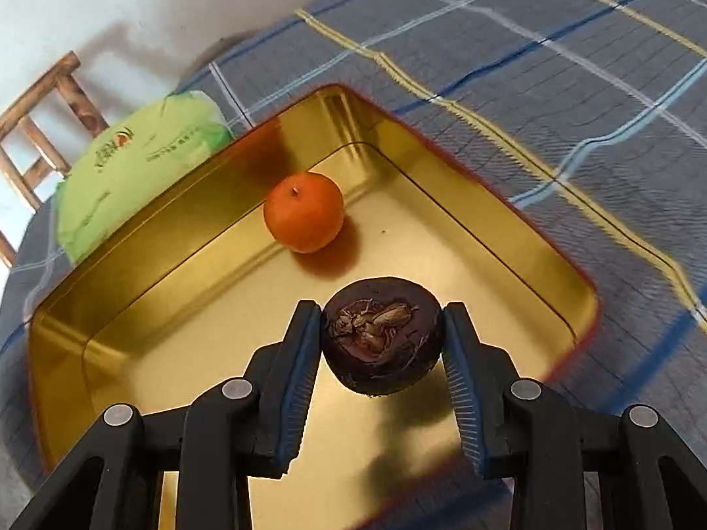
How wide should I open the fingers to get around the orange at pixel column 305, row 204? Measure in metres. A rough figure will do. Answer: 0.04 metres
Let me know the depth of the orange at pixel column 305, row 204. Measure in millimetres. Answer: 185 millimetres
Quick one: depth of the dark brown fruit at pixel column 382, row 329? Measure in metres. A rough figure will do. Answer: 0.10 metres
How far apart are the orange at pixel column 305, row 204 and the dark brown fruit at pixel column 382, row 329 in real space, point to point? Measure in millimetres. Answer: 97 millimetres
